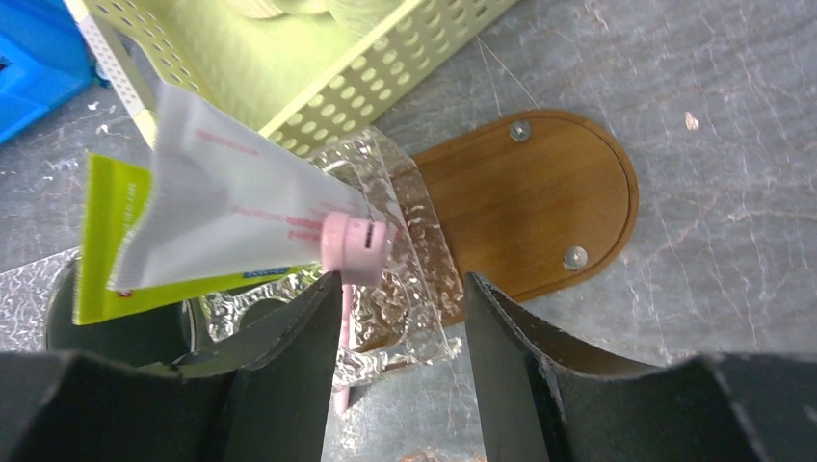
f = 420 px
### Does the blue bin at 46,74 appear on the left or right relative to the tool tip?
left

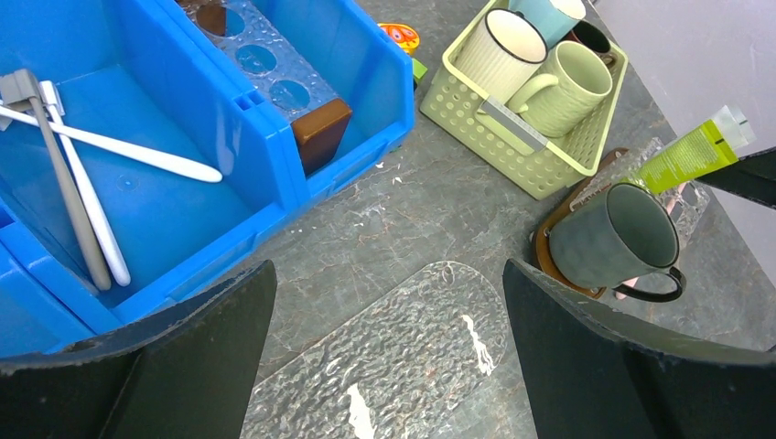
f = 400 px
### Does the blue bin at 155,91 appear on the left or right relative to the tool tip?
left

